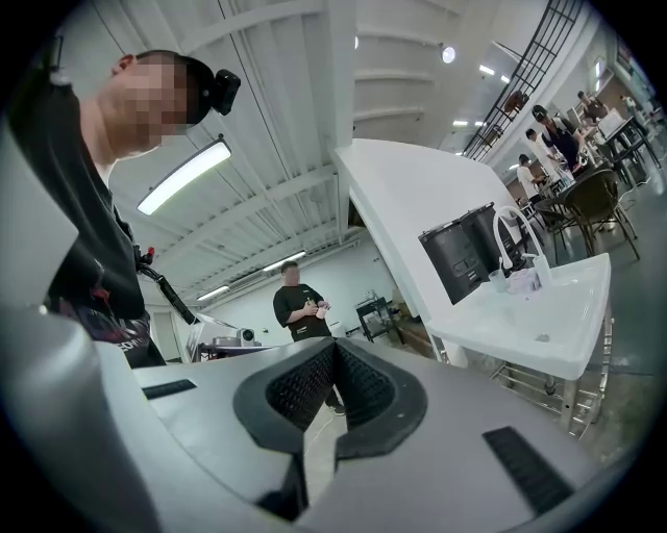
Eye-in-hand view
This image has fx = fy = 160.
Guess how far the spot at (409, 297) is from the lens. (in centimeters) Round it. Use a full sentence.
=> The spot at (409, 297) has a depth from the camera of 204 cm.
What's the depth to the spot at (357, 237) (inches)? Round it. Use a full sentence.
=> The z-distance from the camera to the spot at (357, 237) is 182 in.
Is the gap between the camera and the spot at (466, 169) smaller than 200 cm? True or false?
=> False
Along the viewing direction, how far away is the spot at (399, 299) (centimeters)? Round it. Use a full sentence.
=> The spot at (399, 299) has a depth from the camera of 249 cm.
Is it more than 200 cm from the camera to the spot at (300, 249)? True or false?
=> True
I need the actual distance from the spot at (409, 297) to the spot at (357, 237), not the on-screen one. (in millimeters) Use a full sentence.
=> A string stretched from the spot at (409, 297) to the spot at (357, 237) would measure 2860 mm.
